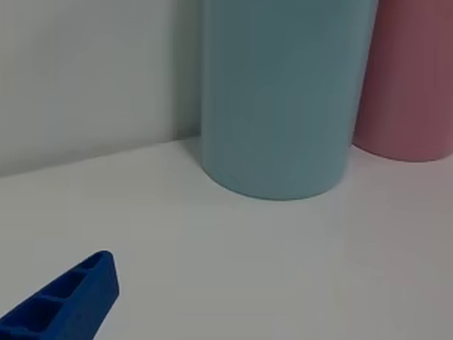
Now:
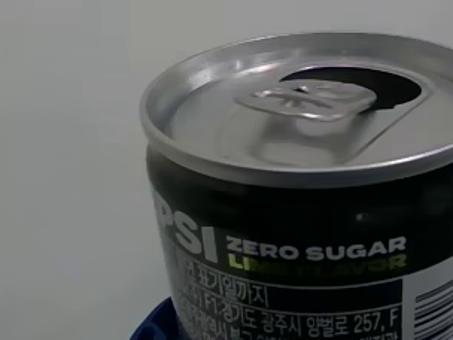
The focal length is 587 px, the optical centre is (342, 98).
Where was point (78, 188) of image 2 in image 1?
out of view
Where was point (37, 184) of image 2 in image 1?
out of view
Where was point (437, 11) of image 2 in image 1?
out of view
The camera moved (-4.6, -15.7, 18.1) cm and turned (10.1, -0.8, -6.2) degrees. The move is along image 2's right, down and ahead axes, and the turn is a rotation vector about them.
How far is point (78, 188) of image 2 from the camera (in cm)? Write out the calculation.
Same point in image 1: out of view, so can't triangulate
Estimated depth ~ 31.0 cm
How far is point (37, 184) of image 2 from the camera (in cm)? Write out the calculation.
Same point in image 1: out of view, so can't triangulate
Estimated depth ~ 29.8 cm
